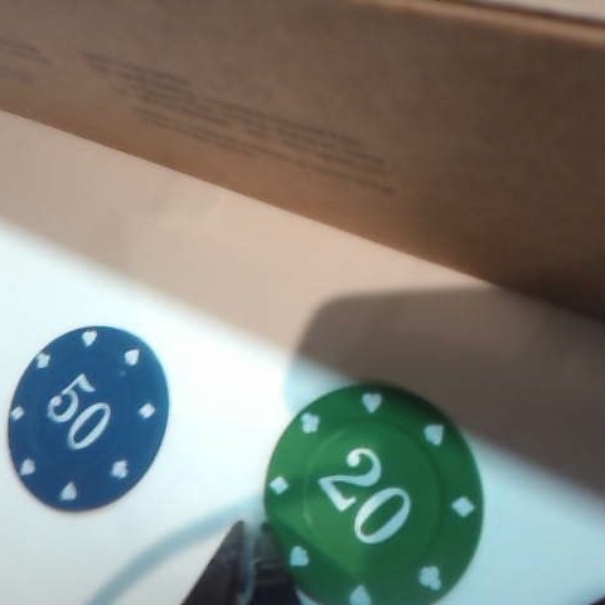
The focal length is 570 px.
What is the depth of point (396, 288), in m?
0.110
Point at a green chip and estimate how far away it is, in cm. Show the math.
Position in the image: (376, 501)
Opposite edges: (265, 494), (480, 494)
Span in the image = 480 - 265 = 215 px
Real span ~ 3.8 cm
Distance = focal length * real span / span in the image = 570 * 3.8 / 215 = 10.1 cm
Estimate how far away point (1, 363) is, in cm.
13.4
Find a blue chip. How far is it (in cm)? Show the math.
Position in the image: (87, 419)
Opposite edges: (57, 508), (117, 329)
Span in the image = sqrt((117 - 57)**2 + (508 - 329)**2) = 189 px
Real span ~ 3.9 cm
Distance = focal length * real span / span in the image = 570 * 3.9 / 189 = 11.8 cm
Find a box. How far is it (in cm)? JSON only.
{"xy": [516, 145], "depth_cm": 6.0}
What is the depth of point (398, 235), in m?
0.103
